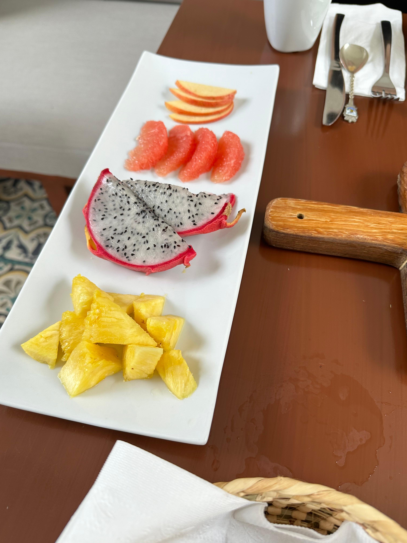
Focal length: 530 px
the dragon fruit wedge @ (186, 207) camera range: 19 inches
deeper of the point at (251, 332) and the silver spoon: The silver spoon
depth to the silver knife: 23 inches
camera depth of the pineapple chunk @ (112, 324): 15 inches
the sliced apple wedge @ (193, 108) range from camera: 22 inches
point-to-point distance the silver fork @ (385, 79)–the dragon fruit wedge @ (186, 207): 11 inches
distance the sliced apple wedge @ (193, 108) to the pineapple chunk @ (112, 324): 11 inches
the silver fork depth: 23 inches
